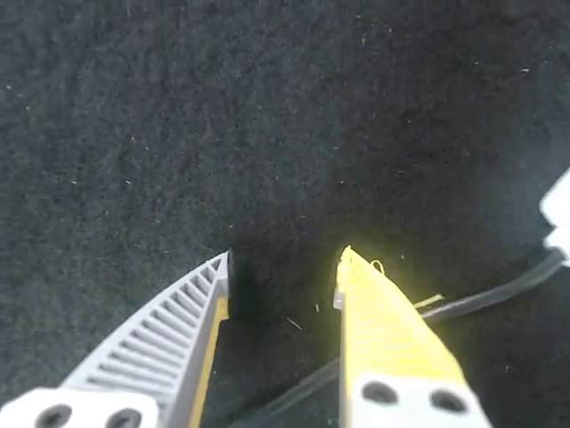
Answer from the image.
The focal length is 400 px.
depth from camera for the spot at [553, 303]
Use centimetres. Answer in JSON.
Answer:
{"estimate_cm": 13.5}
Tell me the distance from the camera to the spot at [144, 363]. Use centimetres. Answer in JSON.
Answer:
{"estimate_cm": 8.2}
dist the spot at [557, 337] to the spot at [144, 363]? Use centimetres. Answer in JSON.
Answer:
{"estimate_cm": 13.3}
Tell me if the spot at [521, 382] is beyond 20 cm from the camera. Answer in JSON.
Answer:
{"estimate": false}
What's the camera depth reading for the spot at [349, 198]? Use centimetres. Answer in JSON.
Answer:
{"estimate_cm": 13.1}
